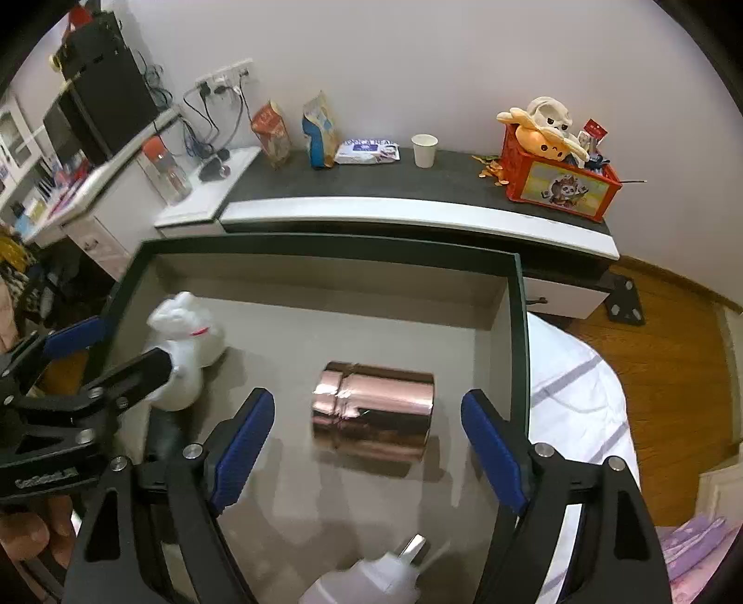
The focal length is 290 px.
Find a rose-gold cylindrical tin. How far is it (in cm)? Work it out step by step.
Position in the image: (370, 411)
Endpoints: (312, 404), (431, 419)
Size in the image = √((431 − 312)² + (419 − 404)²) = 120 px
True size ≈ 5.5 cm
Distance = focal length × true size ÷ size in the image = 290 × 5.5 ÷ 120 = 13.3 cm
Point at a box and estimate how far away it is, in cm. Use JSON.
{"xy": [540, 181], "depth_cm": 58.4}
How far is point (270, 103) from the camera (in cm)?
69.5
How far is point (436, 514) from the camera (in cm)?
13.0
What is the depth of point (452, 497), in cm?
13.3
